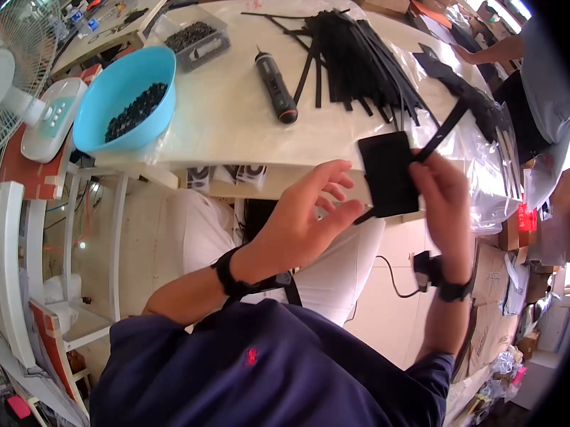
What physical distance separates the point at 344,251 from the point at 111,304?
1.137 m

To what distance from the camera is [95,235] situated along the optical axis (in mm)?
1054

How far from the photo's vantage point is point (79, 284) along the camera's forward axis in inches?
35.13

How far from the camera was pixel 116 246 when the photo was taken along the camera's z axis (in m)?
0.832

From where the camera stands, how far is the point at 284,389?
0.586 ft

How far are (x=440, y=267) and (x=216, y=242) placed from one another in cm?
50.3

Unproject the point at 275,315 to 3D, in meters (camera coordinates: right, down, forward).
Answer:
(-0.012, 0.170, 0.337)

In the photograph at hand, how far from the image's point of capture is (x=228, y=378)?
6.75 inches

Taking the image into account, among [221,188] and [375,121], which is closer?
[375,121]

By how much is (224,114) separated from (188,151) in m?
0.090

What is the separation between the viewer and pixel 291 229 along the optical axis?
0.217m

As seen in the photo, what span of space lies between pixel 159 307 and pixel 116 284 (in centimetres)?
85.4

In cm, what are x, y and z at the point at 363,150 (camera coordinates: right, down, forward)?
(8.9, -7.0, 22.8)

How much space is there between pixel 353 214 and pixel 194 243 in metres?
0.437

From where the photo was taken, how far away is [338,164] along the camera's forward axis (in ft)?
0.795

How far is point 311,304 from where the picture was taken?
1.652ft

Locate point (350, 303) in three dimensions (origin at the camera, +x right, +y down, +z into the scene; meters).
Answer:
(0.177, 0.236, 0.531)

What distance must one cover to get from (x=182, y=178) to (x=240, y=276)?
603mm

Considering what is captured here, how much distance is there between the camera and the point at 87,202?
1007 millimetres
